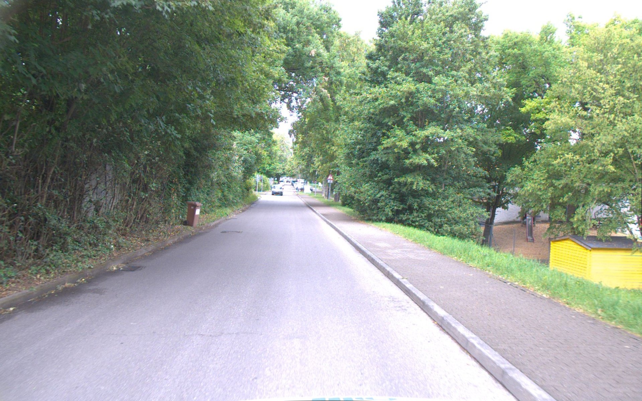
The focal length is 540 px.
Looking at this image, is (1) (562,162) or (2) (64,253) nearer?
(2) (64,253)

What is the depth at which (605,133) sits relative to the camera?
24502 millimetres

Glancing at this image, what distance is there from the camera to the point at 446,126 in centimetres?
2633

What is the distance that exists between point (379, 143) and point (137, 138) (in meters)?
16.6

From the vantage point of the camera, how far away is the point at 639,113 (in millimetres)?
24681

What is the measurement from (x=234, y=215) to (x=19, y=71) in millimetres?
25531

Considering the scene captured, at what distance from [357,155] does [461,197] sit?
611cm

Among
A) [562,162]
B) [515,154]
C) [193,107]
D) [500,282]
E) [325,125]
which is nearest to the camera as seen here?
[500,282]

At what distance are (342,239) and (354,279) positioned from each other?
9190 millimetres

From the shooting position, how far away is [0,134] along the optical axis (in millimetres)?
7869

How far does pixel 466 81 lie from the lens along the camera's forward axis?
85.3 ft

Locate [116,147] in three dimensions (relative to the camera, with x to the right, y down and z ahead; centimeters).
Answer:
(-514, -115, 1325)

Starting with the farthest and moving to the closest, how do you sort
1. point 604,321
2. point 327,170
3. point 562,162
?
point 327,170 > point 562,162 > point 604,321

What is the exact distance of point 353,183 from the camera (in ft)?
95.5

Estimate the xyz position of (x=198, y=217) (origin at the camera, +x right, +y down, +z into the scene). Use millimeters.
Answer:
(-5103, 776, 21558)

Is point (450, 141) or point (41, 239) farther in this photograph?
point (450, 141)

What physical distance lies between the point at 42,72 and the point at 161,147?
8.72 meters

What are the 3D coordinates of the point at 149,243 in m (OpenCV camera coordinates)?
(-4.75, 1.18, 14.53)

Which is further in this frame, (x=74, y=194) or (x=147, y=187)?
(x=147, y=187)

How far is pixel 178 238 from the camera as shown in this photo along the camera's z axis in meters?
16.7

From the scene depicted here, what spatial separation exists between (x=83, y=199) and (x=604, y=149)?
22425mm

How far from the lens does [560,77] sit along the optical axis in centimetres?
2870

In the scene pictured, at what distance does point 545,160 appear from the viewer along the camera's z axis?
2692 cm
